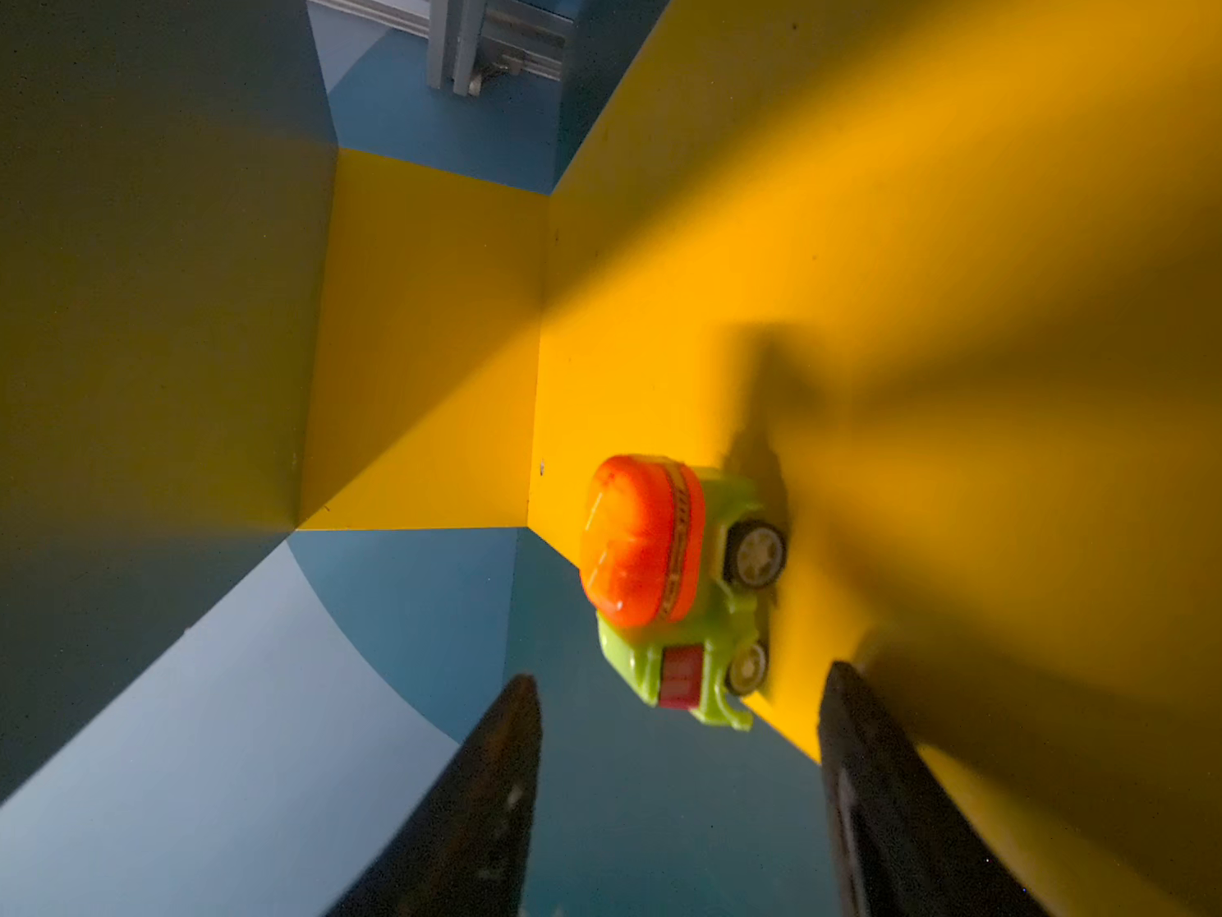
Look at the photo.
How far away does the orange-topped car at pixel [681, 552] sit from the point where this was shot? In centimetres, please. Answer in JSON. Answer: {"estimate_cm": 9.9}
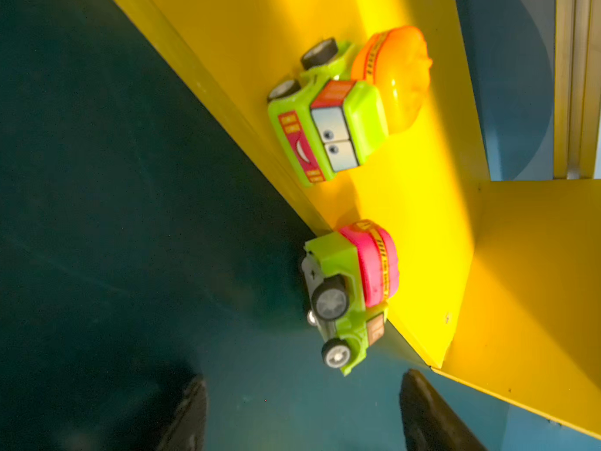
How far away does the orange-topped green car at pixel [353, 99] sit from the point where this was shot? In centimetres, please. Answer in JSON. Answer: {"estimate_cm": 7.6}
